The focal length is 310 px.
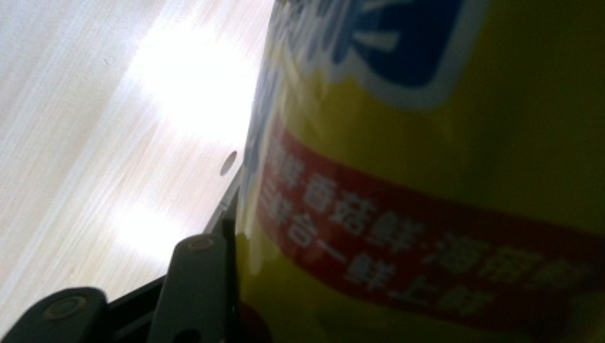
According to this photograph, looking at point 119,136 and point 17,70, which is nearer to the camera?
point 17,70

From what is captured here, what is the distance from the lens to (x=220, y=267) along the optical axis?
0.076 m

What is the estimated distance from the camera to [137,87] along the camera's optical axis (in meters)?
0.220

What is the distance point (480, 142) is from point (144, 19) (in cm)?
21.7

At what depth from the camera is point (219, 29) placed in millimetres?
282

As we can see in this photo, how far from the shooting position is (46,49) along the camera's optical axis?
147 mm

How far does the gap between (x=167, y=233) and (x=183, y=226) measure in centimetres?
4.6

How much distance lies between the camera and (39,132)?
165 mm

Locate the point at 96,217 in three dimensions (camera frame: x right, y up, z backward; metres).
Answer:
(-0.166, -0.037, -0.249)

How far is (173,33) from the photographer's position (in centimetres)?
22.7

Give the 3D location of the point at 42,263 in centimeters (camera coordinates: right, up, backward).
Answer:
(-18.7, -6.6, -22.1)

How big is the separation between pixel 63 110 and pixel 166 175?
0.159m

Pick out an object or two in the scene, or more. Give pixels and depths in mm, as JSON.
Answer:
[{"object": "yellow bag", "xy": [444, 163], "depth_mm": 46}]

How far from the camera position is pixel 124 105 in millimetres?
217

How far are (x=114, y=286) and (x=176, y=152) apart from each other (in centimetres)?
16.5

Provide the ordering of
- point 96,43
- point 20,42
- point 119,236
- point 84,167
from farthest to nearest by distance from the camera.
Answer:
point 119,236
point 84,167
point 96,43
point 20,42

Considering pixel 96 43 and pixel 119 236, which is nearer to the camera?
pixel 96 43

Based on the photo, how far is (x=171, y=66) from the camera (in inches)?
9.69
